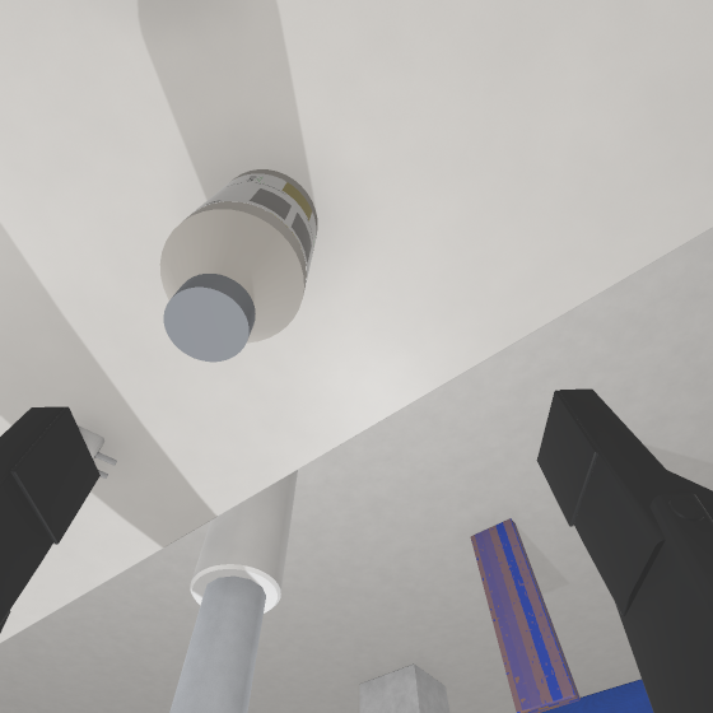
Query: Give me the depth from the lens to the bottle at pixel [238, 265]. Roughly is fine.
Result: The camera is 17 cm from the bottle at pixel [238, 265].
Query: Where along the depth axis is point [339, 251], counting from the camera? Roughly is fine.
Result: Somewhere near 29 cm.
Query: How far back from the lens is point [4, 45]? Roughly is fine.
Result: Roughly 23 cm.
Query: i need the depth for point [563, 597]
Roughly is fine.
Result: About 199 cm.
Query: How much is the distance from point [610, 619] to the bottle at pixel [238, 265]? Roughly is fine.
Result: 259 cm or so.
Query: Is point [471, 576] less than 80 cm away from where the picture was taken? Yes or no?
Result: No.
